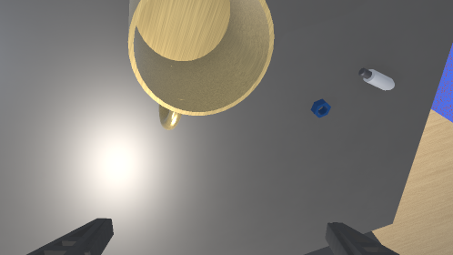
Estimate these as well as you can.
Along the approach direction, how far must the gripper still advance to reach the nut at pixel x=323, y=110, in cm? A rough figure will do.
26

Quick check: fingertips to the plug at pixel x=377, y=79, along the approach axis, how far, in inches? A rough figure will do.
10

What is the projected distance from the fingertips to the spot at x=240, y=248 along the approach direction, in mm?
345

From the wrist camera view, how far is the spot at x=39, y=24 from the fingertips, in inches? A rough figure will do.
9

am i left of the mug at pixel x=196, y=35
no

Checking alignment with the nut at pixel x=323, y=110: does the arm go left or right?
right

